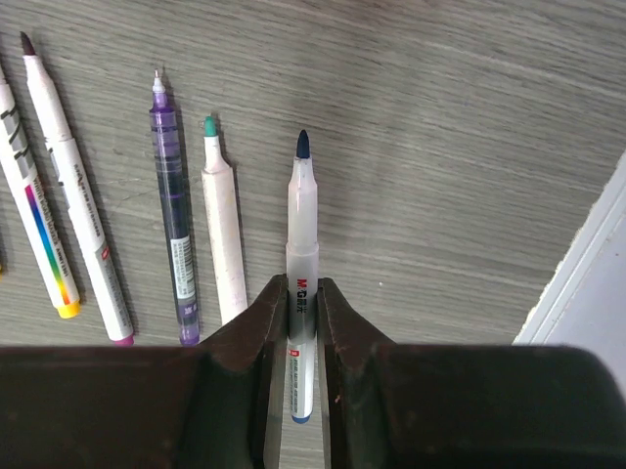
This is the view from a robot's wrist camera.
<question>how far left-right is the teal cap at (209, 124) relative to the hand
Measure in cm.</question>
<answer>3.5 centimetres to the left, approximately.</answer>
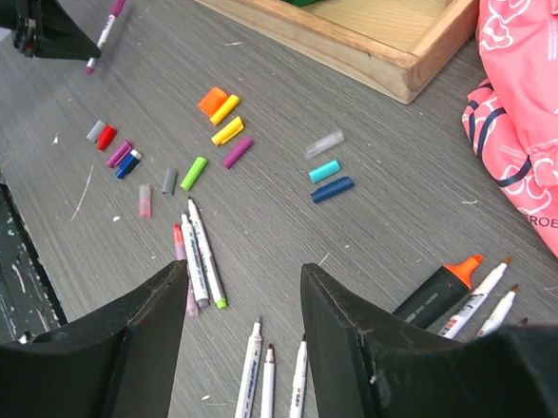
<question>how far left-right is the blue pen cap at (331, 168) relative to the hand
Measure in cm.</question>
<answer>8.4 centimetres to the right, approximately.</answer>
